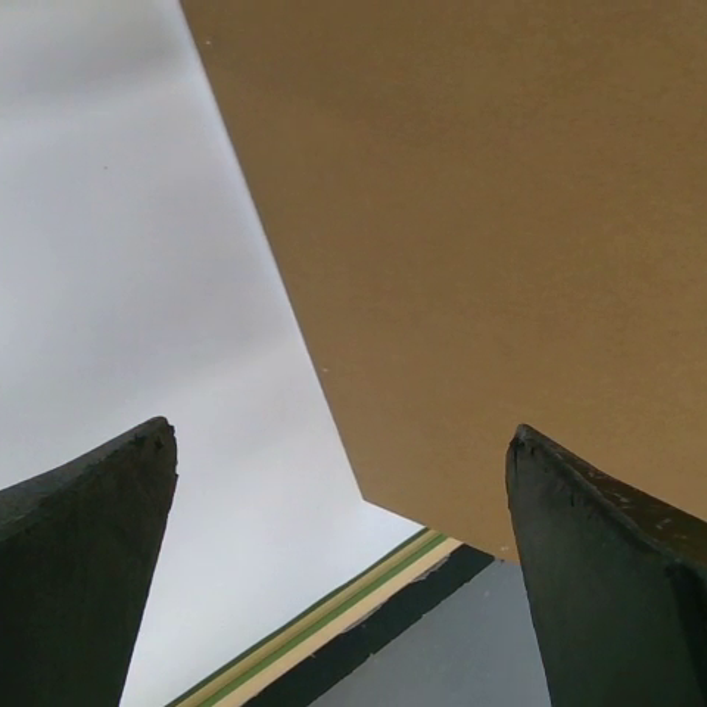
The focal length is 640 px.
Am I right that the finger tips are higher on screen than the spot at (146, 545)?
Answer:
yes
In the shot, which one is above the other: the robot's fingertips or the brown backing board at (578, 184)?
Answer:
the brown backing board at (578, 184)
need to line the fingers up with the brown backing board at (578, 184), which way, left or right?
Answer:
right
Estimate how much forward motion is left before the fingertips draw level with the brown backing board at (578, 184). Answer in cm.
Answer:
10.6cm
